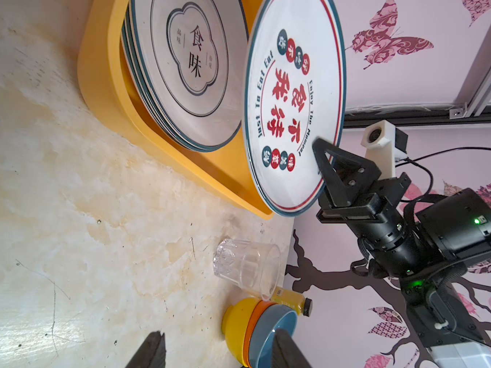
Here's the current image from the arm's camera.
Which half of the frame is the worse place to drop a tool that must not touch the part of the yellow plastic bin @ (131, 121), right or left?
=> left
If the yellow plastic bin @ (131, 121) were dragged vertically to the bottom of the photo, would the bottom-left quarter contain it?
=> yes
